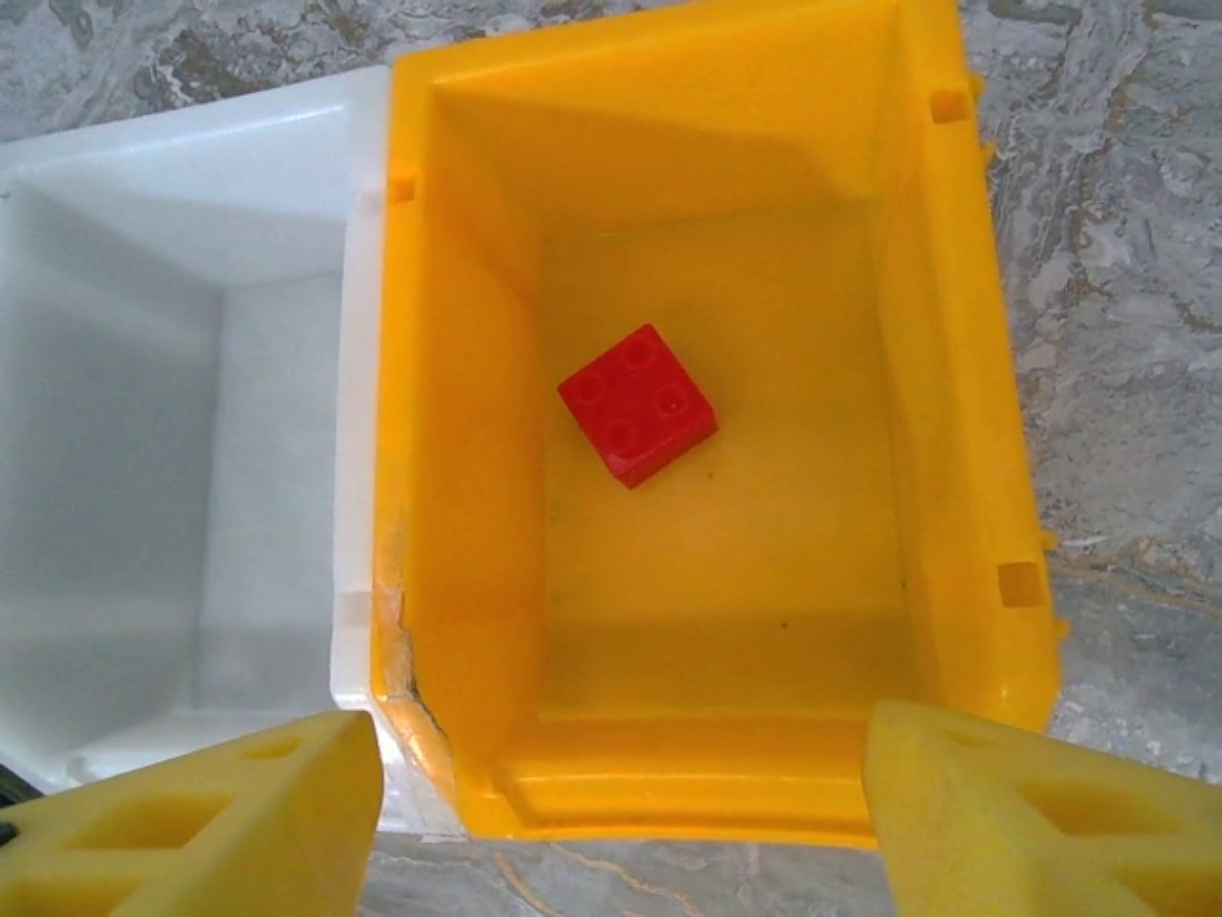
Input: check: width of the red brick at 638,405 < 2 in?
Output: Yes
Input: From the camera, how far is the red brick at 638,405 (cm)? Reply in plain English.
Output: The red brick at 638,405 appears at a camera distance of 20.0 cm.
